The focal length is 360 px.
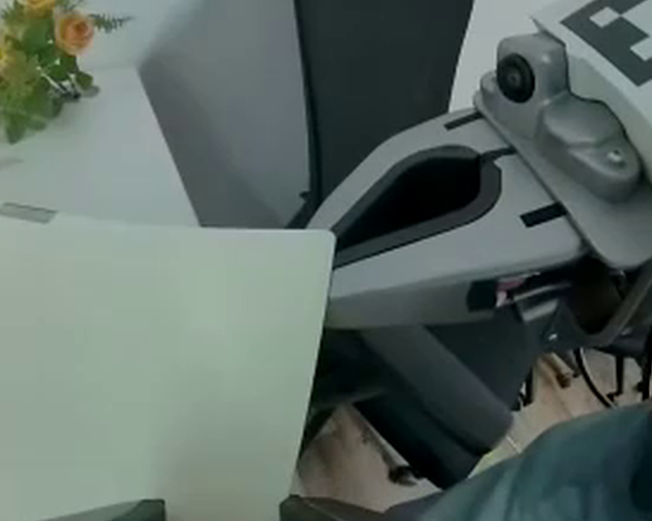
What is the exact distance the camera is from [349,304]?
0.120 meters

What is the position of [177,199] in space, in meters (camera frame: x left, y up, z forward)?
(0.116, 0.052, 0.272)

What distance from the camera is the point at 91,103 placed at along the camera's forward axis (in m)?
0.364

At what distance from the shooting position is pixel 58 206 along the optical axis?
23.2 centimetres

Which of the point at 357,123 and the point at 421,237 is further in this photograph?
the point at 357,123

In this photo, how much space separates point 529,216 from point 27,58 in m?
0.424

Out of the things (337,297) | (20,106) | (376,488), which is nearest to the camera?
(337,297)

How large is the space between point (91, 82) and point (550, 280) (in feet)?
1.570

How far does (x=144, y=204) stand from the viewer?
0.258 m

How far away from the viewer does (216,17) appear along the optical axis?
0.511 m

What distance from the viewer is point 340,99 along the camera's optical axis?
42.0 cm

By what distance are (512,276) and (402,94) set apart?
0.478m

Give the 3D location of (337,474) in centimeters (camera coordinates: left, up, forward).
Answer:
(-5.5, -56.1, 86.7)

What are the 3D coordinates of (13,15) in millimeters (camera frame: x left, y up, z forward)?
(279, 260, 239)

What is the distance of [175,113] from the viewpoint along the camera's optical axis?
1.872 ft

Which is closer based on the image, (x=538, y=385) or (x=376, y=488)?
(x=376, y=488)

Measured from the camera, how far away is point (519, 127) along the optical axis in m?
0.133

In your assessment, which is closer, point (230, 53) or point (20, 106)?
point (20, 106)

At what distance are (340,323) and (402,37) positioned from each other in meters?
0.487

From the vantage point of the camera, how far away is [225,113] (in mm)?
624

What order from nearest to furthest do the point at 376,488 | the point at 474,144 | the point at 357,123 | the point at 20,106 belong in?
the point at 474,144 → the point at 20,106 → the point at 357,123 → the point at 376,488

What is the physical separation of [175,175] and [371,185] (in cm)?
21.5

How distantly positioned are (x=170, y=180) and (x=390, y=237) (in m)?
0.230
